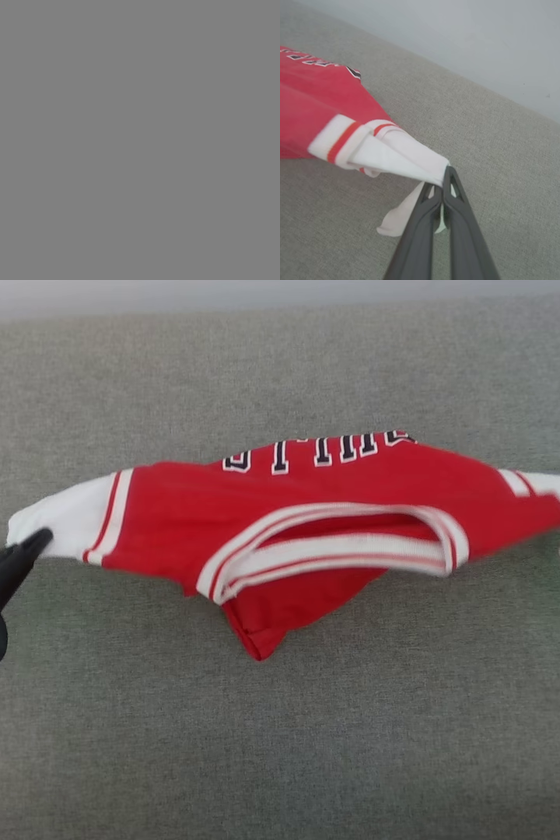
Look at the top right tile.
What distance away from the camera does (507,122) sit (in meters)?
0.30

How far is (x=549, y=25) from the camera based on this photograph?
0.35 meters

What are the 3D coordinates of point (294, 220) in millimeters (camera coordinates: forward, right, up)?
(196, -122, -79)

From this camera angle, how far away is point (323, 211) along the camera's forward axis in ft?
0.66

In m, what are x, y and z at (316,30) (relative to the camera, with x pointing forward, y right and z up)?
(0.376, -0.195, 0.207)

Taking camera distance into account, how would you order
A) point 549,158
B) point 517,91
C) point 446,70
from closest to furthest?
point 549,158 < point 446,70 < point 517,91

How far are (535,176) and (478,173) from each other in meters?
0.09

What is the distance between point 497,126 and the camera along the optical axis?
0.29 m

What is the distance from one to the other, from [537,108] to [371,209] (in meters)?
0.48

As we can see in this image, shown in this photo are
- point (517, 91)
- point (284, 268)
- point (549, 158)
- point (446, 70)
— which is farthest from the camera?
point (517, 91)

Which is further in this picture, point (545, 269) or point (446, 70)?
point (446, 70)

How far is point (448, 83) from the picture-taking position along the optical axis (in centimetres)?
33.5

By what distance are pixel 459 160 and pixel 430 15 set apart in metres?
0.38

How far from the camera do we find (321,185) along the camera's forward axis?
213 mm

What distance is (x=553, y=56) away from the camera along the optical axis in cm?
38.8

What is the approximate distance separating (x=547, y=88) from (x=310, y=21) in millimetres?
540

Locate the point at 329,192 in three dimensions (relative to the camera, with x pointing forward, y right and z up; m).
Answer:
(0.210, -0.094, -0.055)

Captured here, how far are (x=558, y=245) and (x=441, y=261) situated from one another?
140 millimetres

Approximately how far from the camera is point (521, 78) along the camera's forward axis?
45.3 cm

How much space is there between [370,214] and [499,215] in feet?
0.47

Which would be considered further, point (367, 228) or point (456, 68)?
point (456, 68)

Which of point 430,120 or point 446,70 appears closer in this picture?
point 430,120

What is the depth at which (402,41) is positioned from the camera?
533 mm
